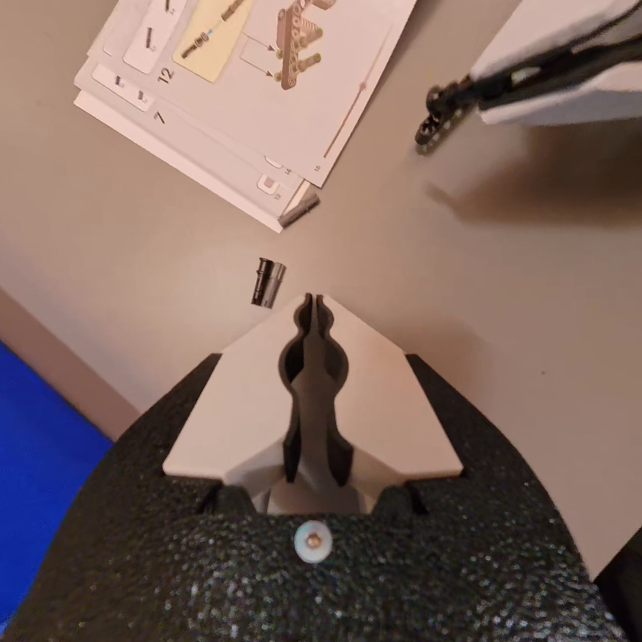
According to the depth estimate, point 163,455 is 66mm from the camera.
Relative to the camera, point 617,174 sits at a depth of 160mm.
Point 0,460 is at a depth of 108mm.
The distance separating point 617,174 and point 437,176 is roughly 89mm.
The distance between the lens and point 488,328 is 160mm.
